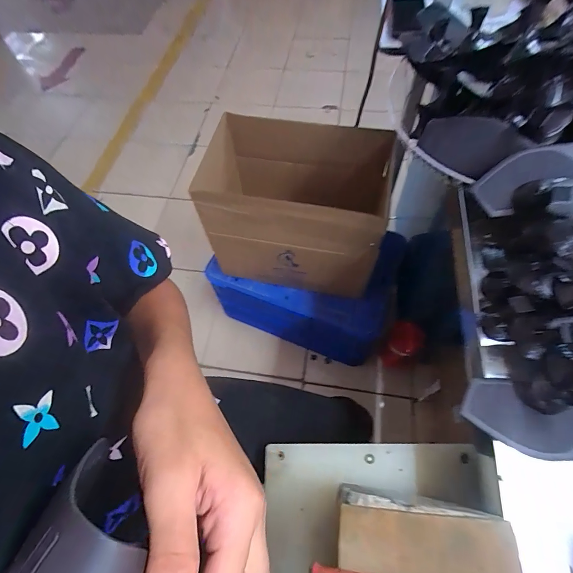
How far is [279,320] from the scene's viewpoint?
41.88 inches

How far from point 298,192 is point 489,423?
83.5 cm

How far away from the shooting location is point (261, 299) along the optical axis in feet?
3.275

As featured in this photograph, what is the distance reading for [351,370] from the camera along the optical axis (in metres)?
1.159

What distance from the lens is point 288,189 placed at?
1.029 metres

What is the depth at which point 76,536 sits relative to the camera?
0.127 metres

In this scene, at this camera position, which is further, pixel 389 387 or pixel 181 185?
pixel 181 185

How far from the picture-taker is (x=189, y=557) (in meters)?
0.134

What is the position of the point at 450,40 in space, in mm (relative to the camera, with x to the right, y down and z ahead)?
(247, -370, 485)

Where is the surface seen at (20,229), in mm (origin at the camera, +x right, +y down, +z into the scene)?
(-173, -37, 209)

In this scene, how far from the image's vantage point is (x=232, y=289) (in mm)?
1020

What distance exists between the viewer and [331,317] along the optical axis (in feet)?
3.114

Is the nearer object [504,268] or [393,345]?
[504,268]

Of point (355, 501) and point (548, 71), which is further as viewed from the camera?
point (548, 71)

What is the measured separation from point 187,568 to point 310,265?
0.749 meters

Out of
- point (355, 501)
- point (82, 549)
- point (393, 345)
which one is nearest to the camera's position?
point (82, 549)

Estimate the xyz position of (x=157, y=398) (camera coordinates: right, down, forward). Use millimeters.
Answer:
(-73, 64, 183)

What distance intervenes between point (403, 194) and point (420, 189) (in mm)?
80

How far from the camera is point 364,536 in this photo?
0.932 feet

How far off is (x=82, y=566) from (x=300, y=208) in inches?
24.65

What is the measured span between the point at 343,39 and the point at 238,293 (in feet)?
7.160

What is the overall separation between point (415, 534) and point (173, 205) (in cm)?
159.0

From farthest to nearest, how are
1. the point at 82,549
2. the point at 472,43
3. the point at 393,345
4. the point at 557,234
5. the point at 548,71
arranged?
the point at 393,345 → the point at 472,43 → the point at 548,71 → the point at 557,234 → the point at 82,549
